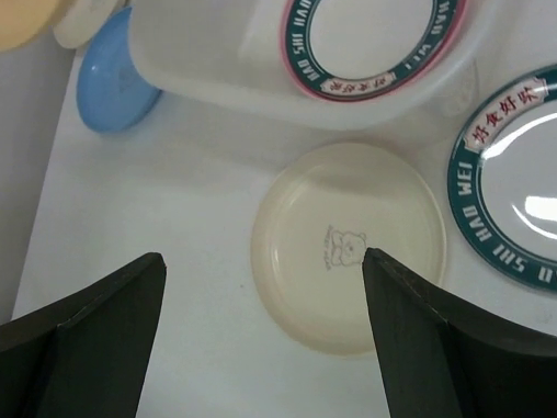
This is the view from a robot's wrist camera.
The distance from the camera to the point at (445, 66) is 10.0 in.
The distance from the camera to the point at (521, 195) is 13.6 in.
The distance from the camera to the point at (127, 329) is 4.5 in.
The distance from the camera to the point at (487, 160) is 14.2 in.
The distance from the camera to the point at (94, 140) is 26.4 in.
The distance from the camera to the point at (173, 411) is 19.9 in.
